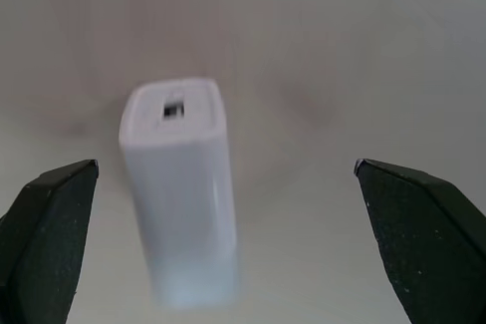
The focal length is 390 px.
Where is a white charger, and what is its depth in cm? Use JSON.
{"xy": [172, 137], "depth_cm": 9.3}
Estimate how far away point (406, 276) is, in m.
0.08
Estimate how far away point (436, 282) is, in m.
0.07
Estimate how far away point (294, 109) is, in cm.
12.1
